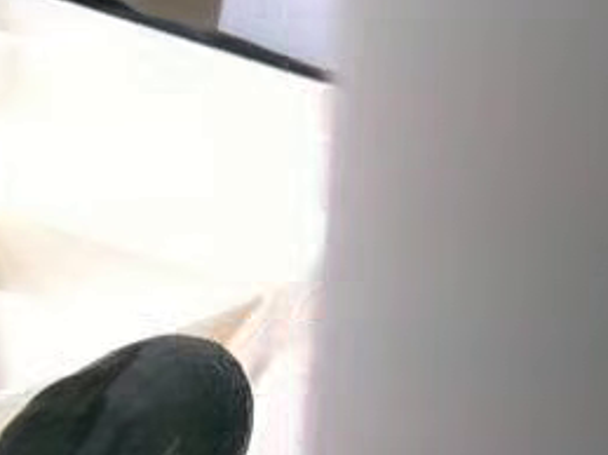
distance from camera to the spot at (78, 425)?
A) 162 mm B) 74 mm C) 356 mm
B)
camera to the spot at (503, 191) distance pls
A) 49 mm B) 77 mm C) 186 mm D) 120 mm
A)
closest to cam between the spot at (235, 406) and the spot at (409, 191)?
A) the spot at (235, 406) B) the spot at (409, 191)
B)
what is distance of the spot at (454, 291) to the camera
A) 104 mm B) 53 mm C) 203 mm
B)
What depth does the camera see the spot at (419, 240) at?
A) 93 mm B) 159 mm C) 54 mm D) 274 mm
C)
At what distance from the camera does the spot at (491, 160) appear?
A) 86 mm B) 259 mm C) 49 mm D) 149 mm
C)
